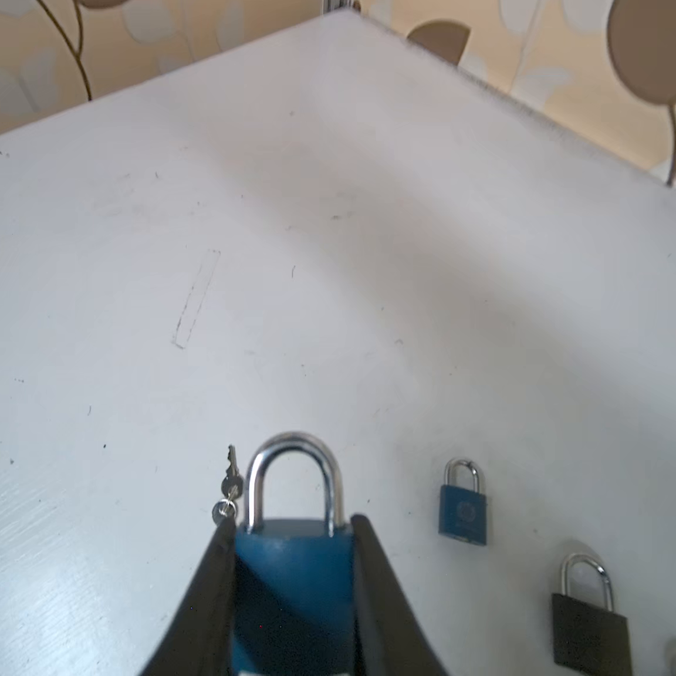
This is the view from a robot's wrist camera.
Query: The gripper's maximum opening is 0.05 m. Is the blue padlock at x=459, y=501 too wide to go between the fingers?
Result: No.
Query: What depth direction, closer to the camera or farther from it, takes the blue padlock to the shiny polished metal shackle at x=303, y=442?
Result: Closer.
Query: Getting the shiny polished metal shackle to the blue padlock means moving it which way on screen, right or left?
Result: Right.
